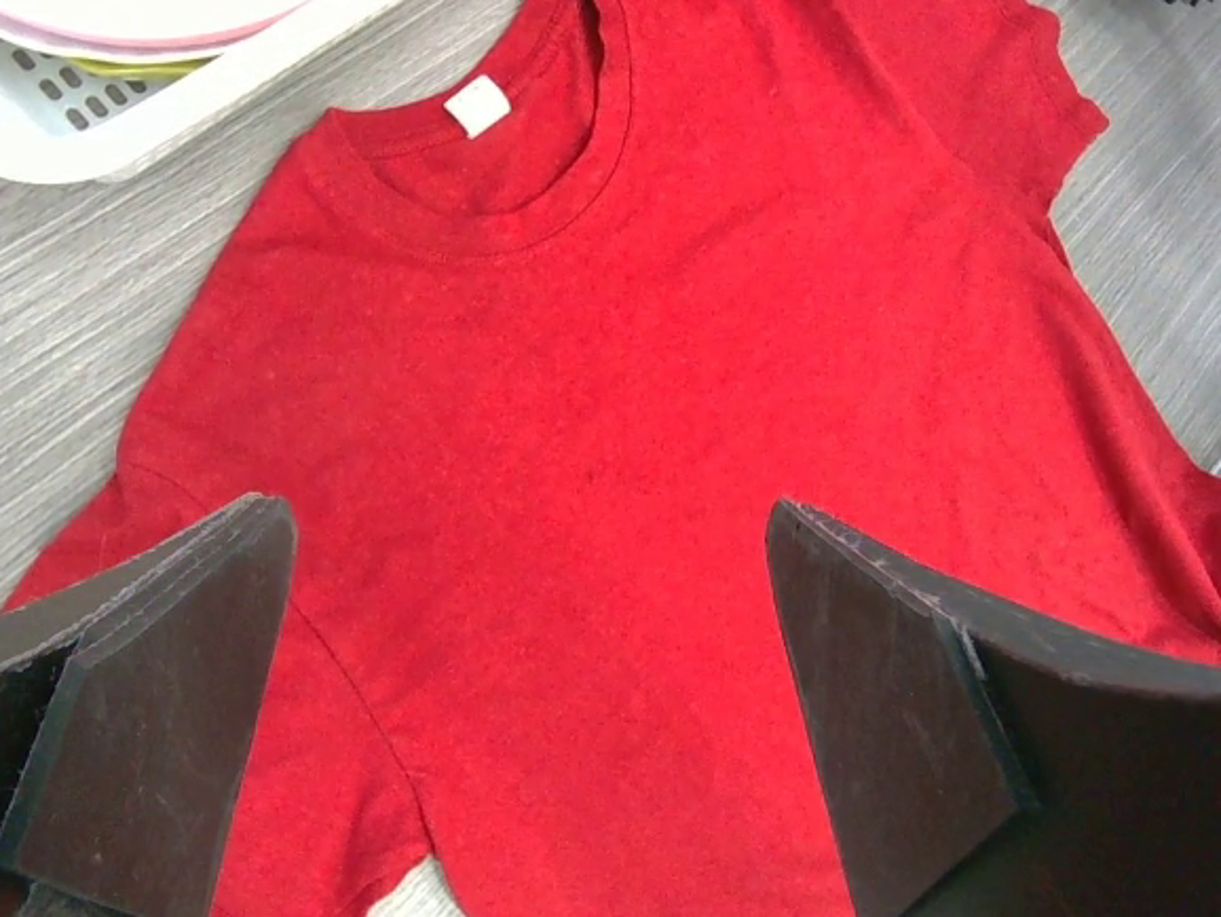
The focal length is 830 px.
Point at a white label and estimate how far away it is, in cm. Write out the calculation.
Location: (482, 104)
Opposite edges: (459, 121), (499, 90)
Size in pixels = √((499 - 459)² + (121 - 90)²) = 51 px
Physical size ≈ 2.5 cm
Distance = focal length × physical size / size in pixels = 830 × 2.5 / 51 = 40.7 cm
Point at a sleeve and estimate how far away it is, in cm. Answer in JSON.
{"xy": [936, 7], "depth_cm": 50.4}
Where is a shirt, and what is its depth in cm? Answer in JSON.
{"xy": [744, 267], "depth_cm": 43.2}
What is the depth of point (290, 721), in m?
0.331
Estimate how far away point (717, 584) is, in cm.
39.9
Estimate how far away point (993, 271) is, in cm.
48.2
